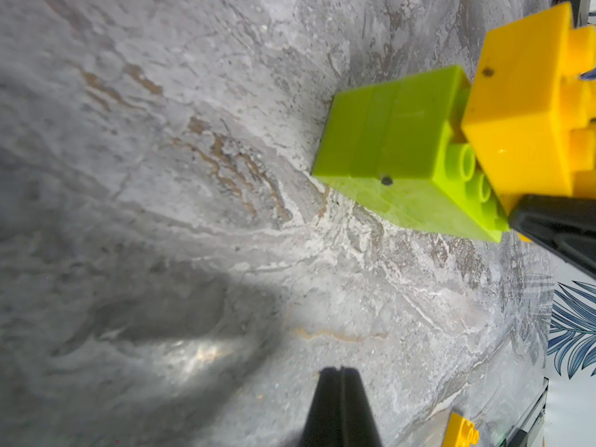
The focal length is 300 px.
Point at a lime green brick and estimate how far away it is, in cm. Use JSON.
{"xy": [392, 138], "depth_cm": 9.1}
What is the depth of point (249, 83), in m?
0.088
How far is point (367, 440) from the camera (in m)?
0.065
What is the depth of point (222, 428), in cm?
9.2
